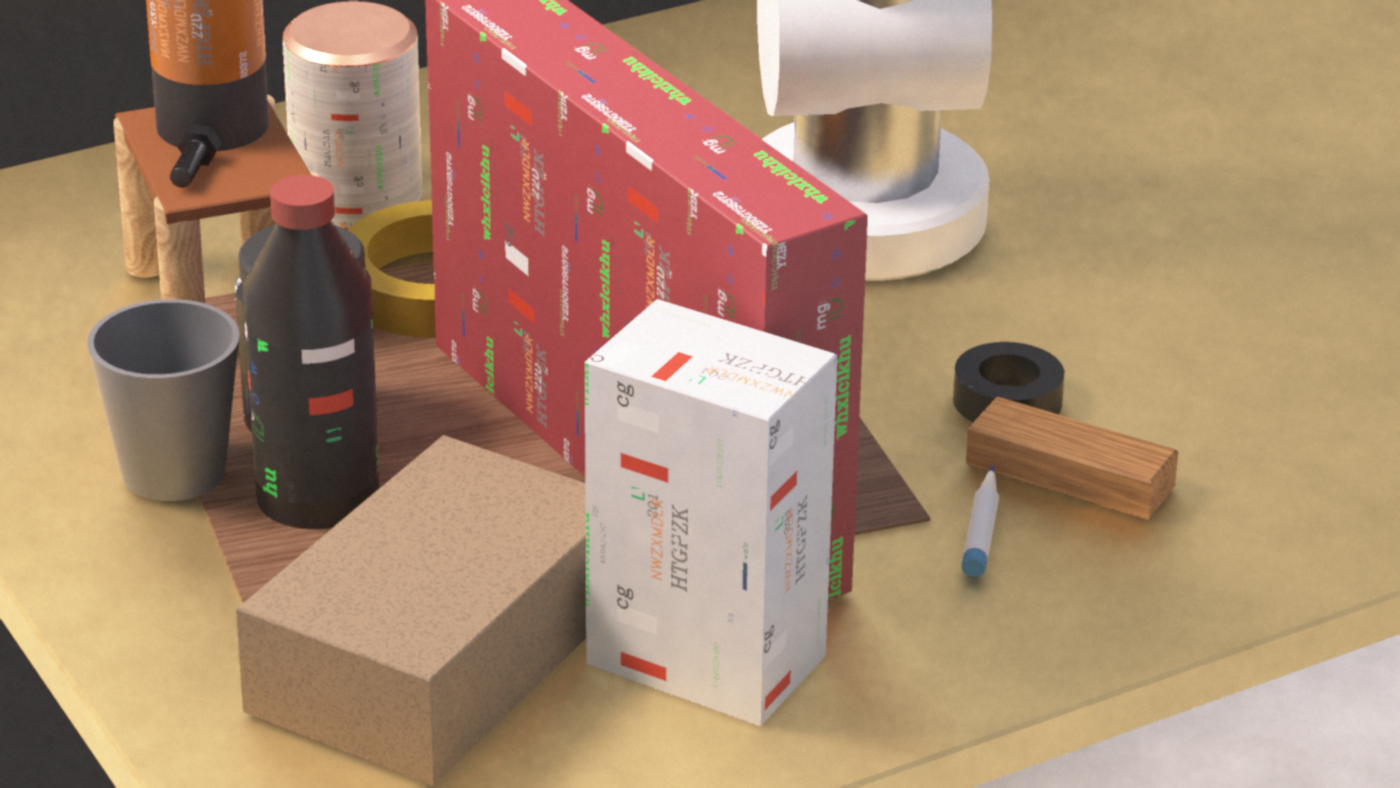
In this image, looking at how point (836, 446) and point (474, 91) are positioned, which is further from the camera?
point (474, 91)

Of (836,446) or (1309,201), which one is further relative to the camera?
(1309,201)

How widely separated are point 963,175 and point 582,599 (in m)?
0.448

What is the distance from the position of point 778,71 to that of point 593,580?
385mm

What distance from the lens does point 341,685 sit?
1.626 m

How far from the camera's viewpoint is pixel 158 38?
190.6cm

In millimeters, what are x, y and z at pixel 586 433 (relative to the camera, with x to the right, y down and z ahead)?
(-51, 18, 1638)

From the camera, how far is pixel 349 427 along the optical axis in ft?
5.815

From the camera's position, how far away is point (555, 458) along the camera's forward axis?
1.852 m

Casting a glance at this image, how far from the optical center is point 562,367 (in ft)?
5.979

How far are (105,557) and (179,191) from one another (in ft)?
0.720

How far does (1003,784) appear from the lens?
2.872 meters

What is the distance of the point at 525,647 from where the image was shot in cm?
166.8

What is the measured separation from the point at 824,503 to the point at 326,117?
480mm

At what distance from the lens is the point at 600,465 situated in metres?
1.643

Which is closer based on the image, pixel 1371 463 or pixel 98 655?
pixel 98 655

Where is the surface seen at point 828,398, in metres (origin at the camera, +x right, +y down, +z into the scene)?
(0.057, 0.002, 1.632)
